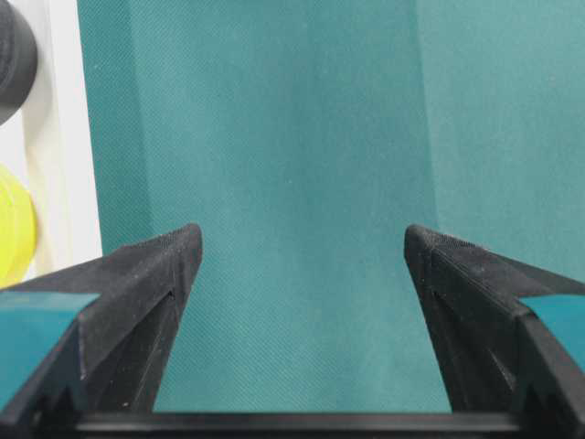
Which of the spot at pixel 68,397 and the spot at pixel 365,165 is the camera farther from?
the spot at pixel 365,165
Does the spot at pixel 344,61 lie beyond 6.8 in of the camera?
yes
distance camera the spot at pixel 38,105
approx. 10.1 in
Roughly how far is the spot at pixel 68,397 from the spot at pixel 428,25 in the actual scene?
approx. 8.9 in
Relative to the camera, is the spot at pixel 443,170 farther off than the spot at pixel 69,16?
yes
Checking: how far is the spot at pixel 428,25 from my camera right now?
approx. 10.3 in
